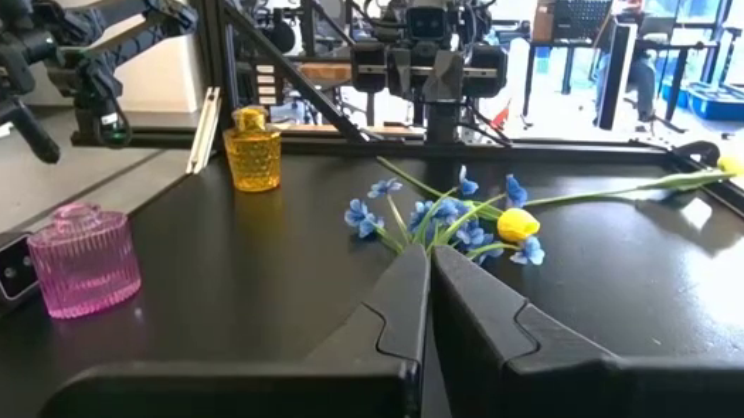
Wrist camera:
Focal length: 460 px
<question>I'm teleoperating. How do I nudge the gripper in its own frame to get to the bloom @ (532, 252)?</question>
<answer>12.5cm to the right, then 16.0cm down, then 30.4cm forward</answer>
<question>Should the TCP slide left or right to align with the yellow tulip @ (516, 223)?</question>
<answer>Right</answer>
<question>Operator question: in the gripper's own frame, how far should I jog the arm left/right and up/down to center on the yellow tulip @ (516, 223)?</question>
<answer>11.2cm to the right, then 13.8cm down</answer>
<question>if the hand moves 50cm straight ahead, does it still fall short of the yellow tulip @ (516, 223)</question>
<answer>No</answer>
